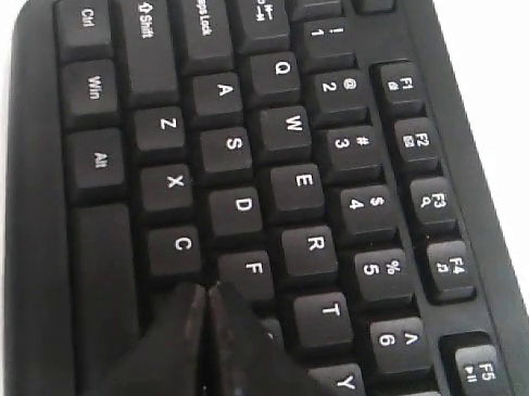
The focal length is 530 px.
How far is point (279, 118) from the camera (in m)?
0.16
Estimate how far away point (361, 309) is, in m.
0.15
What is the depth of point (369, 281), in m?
0.15
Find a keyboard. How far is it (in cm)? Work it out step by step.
Pixel: (287, 179)
Edges: (7, 222), (498, 222)
Size in the image = 498 - 7 = 491 px
Physical size ≈ 14.5 cm
Distance from the camera = focal length × physical size / size in the image = 530 × 14.5 / 491 = 15.7 cm
